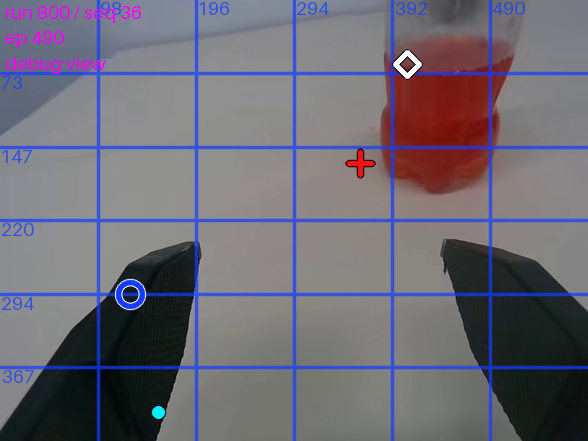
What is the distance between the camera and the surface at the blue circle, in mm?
67 mm

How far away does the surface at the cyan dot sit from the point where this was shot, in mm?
71 mm

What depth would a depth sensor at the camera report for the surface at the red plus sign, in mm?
245 mm

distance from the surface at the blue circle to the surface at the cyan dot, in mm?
25 mm

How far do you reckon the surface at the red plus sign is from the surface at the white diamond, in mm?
72 mm

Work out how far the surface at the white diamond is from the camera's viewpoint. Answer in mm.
188 mm

